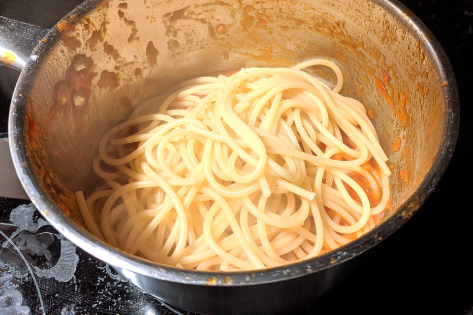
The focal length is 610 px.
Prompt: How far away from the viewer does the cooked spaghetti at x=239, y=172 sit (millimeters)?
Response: About 305 millimeters

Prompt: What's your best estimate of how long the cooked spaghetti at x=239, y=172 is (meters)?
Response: About 0.155 meters

